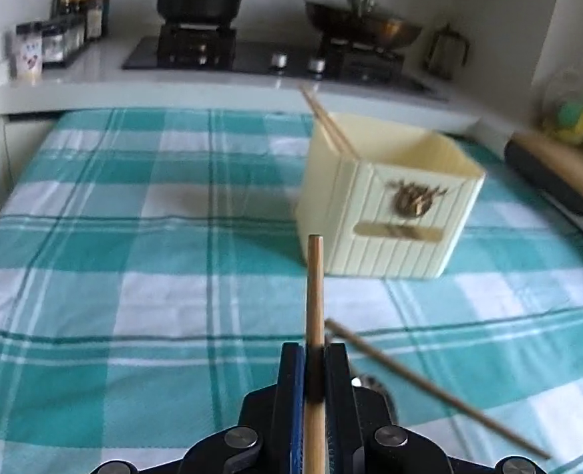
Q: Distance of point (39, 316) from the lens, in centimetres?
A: 29.7 centimetres
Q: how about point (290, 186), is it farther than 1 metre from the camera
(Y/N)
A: N
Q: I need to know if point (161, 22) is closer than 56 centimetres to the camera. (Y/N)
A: N
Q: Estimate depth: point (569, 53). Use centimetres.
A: 87.8 centimetres
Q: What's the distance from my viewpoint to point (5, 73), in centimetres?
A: 61.3 centimetres
